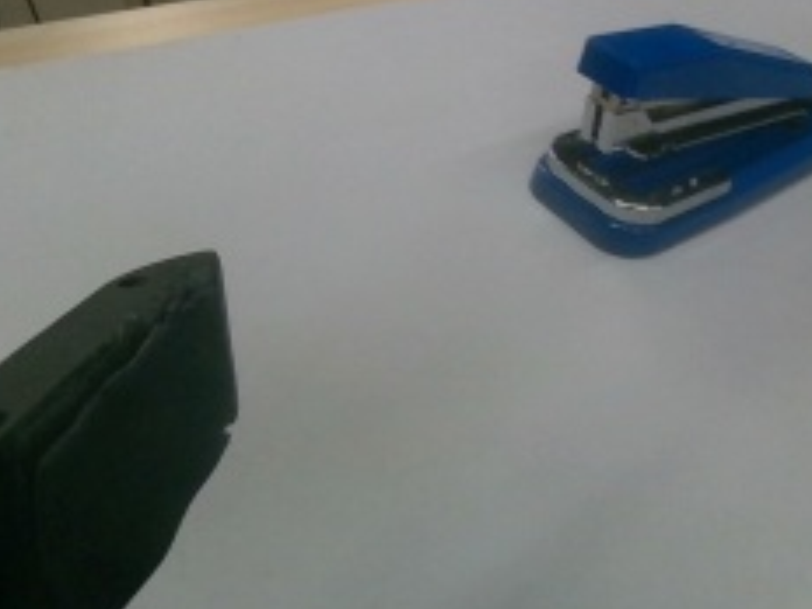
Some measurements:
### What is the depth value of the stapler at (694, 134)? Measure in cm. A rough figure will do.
26 centimeters

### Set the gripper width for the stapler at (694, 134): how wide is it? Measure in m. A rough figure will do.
0.07 meters

